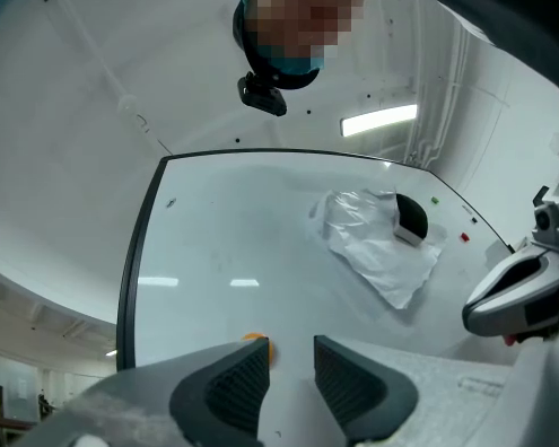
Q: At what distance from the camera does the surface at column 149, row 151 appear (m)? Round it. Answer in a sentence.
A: The surface at column 149, row 151 sits 1.80 metres from the camera.
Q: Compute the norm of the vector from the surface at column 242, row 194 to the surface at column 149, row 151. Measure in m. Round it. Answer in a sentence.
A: The surface at column 242, row 194 and the surface at column 149, row 151 are 2.33 metres apart.
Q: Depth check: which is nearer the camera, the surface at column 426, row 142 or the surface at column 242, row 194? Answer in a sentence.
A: From the camera's viewpoint, the closer of the surface at column 426, row 142 and the surface at column 242, row 194 is the surface at column 242, row 194.
